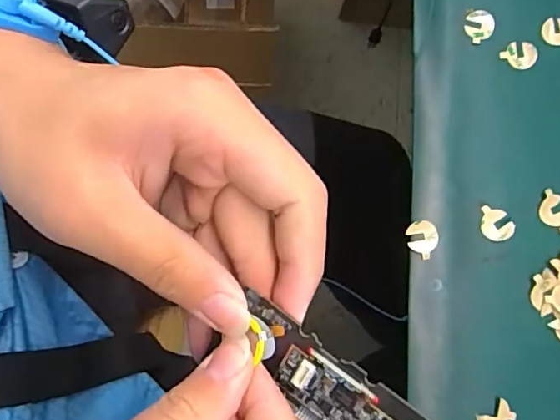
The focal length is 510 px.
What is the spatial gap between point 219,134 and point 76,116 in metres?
0.046

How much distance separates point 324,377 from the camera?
0.174 meters

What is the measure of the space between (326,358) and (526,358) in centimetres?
14.9

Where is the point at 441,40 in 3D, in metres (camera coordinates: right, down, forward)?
(0.096, -0.101, 0.304)

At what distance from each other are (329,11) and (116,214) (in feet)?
3.513

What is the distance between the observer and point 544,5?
31.0cm

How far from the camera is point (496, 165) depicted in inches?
11.39

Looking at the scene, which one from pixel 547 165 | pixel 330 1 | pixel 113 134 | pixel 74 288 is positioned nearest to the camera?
pixel 113 134

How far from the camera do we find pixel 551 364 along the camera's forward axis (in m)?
0.264

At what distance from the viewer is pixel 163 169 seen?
170 millimetres

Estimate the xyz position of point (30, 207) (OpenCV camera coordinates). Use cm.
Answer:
(-8.2, -0.1, 16.7)

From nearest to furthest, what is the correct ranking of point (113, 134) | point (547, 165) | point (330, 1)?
point (113, 134) < point (547, 165) < point (330, 1)

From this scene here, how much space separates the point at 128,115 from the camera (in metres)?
0.158

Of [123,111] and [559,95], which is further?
[559,95]

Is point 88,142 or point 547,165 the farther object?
point 547,165

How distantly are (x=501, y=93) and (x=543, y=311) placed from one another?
12.6cm

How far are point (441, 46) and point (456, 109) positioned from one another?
4.0 centimetres

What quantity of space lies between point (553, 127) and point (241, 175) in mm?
220

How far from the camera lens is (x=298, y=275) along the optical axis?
0.169m

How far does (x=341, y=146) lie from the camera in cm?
54.6

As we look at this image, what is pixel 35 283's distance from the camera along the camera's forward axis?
34.2 centimetres

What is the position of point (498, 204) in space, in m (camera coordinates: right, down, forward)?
(0.121, -0.003, 0.283)

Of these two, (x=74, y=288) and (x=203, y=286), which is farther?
(x=74, y=288)
